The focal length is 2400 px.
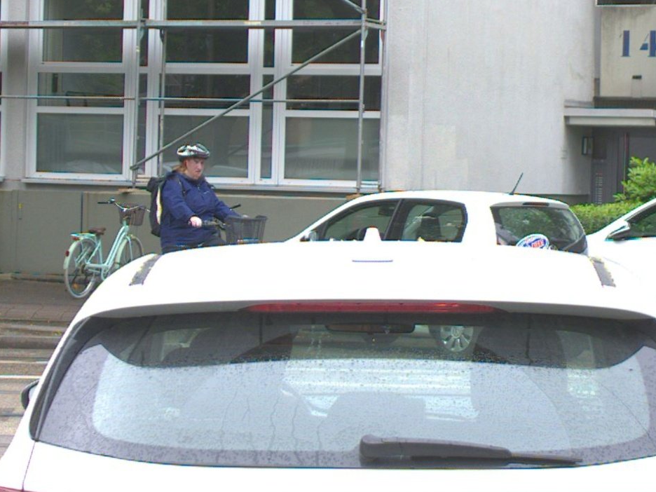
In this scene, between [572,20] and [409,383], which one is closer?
[409,383]

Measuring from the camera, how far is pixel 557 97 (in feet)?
114

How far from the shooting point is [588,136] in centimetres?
3601

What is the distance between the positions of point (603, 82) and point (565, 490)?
32651mm

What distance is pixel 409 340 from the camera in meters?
4.55

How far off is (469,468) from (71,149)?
2845 cm

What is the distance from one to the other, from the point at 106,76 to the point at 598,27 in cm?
777

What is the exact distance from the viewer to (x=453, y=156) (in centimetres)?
3078

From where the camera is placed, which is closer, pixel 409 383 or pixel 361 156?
pixel 409 383

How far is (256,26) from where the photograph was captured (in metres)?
30.7

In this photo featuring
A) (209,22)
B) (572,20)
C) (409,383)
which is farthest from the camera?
(572,20)

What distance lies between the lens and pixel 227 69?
31.2 m

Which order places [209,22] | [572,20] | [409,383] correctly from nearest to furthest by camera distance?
[409,383], [209,22], [572,20]

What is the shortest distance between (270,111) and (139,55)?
4.30 m

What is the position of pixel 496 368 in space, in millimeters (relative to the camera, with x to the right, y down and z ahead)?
(320, 231, 4567)

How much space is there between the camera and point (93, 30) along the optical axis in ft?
109

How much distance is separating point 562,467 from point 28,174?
28.4 m

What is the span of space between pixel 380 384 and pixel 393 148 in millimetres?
26118

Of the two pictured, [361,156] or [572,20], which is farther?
[572,20]

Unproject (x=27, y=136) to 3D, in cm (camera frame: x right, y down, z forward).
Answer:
(-405, -146, 3232)

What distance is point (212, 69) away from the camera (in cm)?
3126

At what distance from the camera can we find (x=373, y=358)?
14.7 ft

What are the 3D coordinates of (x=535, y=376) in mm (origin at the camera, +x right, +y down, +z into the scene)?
(390, 244, 4517)
